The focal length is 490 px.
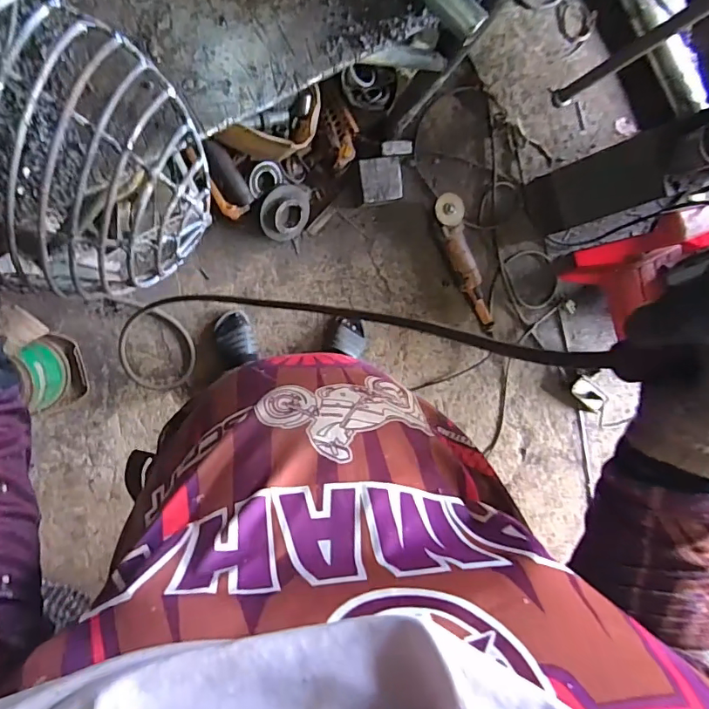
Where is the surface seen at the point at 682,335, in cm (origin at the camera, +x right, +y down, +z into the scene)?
(17.1, -0.9, 27.1)

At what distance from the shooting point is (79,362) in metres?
1.22

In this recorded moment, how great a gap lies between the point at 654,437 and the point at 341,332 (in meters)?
1.01

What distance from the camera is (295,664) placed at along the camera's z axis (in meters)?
0.16

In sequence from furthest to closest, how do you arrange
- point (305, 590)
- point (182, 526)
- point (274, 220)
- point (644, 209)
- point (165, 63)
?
point (644, 209) > point (274, 220) > point (165, 63) > point (182, 526) > point (305, 590)

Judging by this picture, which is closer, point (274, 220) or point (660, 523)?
point (660, 523)

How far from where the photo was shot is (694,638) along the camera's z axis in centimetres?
33.1

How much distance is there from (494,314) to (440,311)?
15.3 cm

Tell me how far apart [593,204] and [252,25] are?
113.4cm

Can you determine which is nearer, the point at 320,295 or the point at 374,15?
the point at 374,15

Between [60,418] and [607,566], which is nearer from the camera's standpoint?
[607,566]

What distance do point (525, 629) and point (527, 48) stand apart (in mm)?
1478

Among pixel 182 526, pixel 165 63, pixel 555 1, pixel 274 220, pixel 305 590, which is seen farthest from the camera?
pixel 555 1

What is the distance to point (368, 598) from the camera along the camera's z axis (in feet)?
0.69

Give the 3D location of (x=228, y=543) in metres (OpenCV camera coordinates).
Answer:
(-0.069, 0.103, 0.255)

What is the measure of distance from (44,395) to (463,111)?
4.127 ft

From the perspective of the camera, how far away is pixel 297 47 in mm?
407

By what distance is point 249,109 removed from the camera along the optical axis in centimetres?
40.6

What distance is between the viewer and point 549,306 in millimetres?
1448

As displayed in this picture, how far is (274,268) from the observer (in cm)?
128.9

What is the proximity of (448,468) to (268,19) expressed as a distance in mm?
380

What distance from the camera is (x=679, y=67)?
4.248 feet

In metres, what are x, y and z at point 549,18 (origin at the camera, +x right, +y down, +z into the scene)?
(0.489, -0.848, 1.316)
